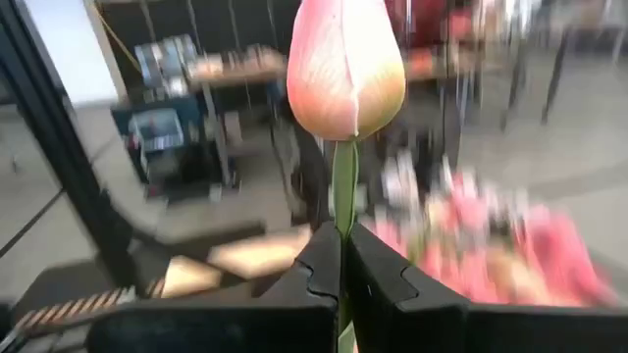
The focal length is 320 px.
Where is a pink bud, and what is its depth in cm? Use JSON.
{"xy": [343, 67], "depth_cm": 8.1}
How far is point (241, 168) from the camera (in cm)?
303.1
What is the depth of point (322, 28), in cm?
8.2
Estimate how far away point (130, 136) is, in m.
2.24
